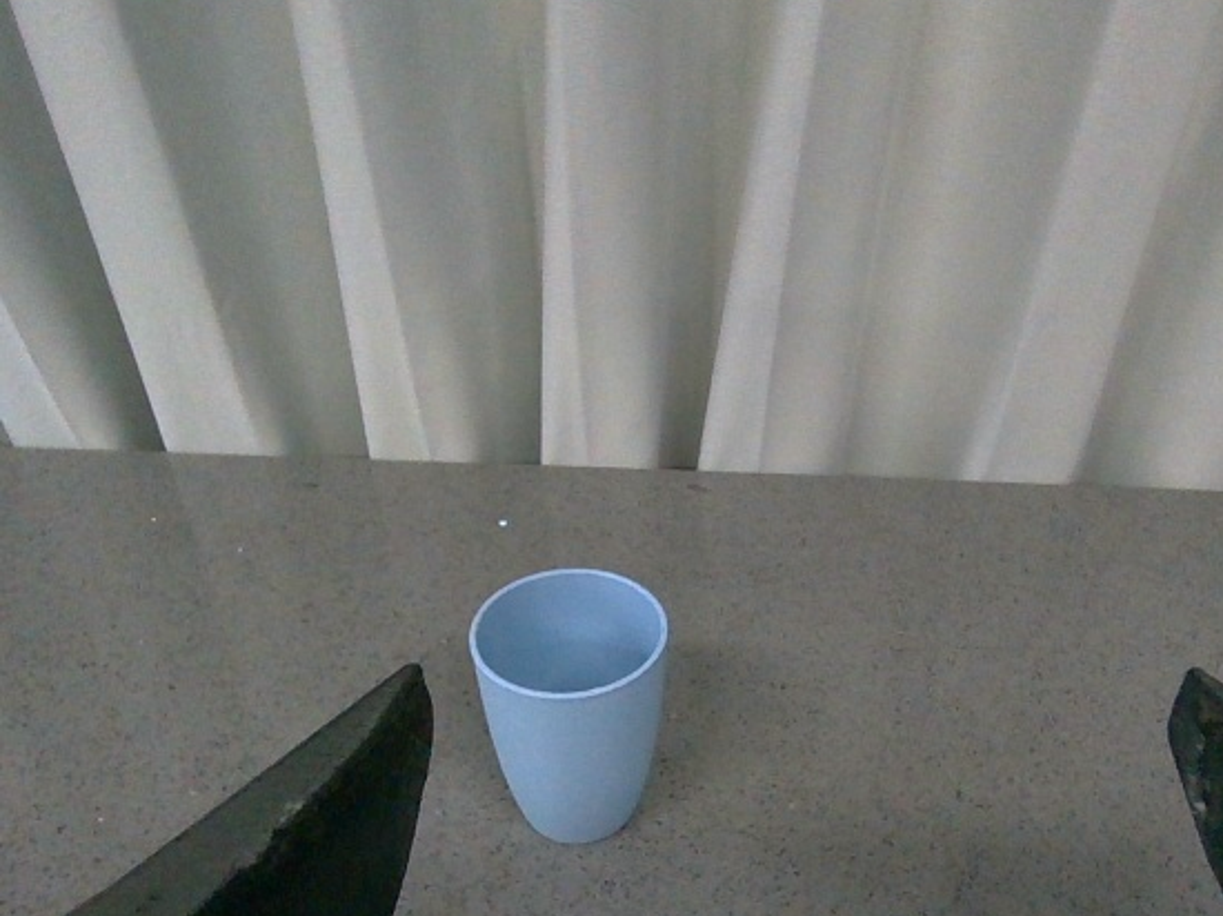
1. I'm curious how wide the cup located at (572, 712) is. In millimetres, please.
71mm
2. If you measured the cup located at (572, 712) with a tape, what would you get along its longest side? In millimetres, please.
117mm
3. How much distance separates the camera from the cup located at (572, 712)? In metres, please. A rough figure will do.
0.33m
